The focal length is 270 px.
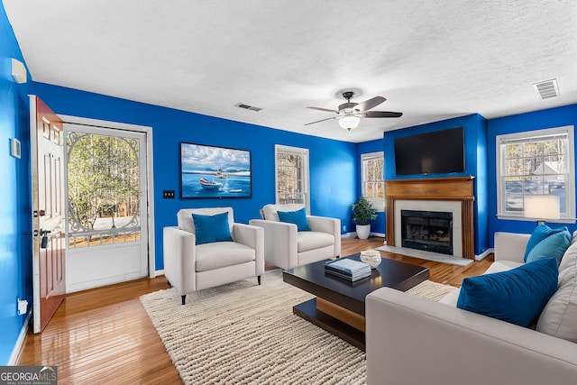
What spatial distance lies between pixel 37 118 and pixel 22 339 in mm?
1755

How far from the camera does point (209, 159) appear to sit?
4.22 metres

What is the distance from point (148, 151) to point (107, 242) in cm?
126

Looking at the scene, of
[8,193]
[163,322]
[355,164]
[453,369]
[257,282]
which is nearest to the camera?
[453,369]

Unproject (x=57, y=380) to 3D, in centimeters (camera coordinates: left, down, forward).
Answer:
(142, 115, 165)

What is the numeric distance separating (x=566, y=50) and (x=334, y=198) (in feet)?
14.1

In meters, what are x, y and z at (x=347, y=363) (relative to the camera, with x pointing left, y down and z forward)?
(-0.39, 1.12, 1.76)

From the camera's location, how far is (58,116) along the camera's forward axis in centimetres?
280

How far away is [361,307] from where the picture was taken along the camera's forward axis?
1.73 m

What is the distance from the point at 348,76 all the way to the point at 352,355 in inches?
102

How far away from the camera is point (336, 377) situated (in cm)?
163

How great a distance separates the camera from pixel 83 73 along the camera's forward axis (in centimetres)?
274

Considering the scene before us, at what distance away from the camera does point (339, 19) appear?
1.95m

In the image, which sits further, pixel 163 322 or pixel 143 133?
pixel 143 133

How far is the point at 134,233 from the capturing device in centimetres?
361

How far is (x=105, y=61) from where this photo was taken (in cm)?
252

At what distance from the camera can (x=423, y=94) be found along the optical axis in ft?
11.4

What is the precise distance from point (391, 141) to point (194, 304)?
4702 mm

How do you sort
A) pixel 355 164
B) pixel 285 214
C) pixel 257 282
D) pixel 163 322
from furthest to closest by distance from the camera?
pixel 355 164 > pixel 285 214 > pixel 257 282 > pixel 163 322

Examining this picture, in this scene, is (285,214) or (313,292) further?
(285,214)

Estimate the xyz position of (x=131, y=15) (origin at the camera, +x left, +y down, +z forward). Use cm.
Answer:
(110, -124, 189)

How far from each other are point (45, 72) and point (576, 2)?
4448mm

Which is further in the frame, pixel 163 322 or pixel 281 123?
pixel 281 123
